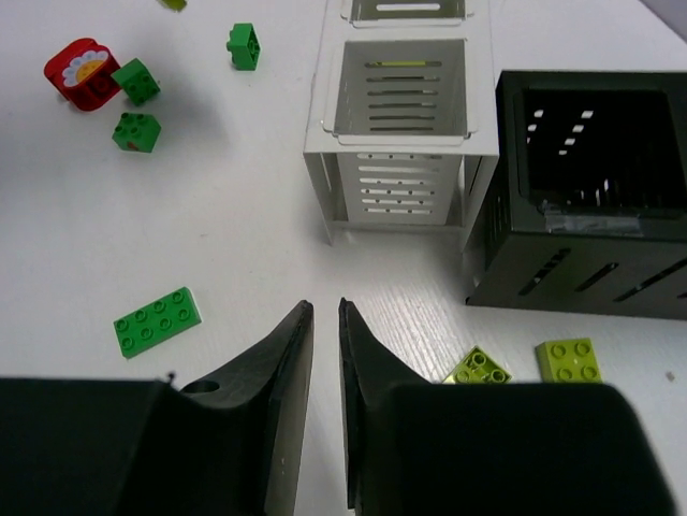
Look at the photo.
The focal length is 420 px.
With view-space z negative in front of the camera, would the red lego seen at (79,70) or the lime green lego seen at (566,360) have a z of smaller magnitude? Answer the lime green lego seen at (566,360) or the red lego seen at (79,70).
The lime green lego
Which side of the square lime lego seen at (476,368) is the midpoint between the red lego seen at (79,70) and the square lime lego seen at (476,368), left or right?
Left
With x increasing toward the image's left edge, which of the lime green lego seen at (566,360) or the red lego seen at (79,70) has the larger x?
The red lego
To get the lime green lego seen at (566,360) out of the picture by the shortest sideways route, do I slide it left or right?
Right
Sliding the camera sideways to get the square lime lego seen at (476,368) out of the shot quickest, which way should it move, left or right?
Left
If both were the same real size, which would look smaller in the photo: the lime green lego seen at (566,360) or the red lego seen at (79,70)?
The red lego
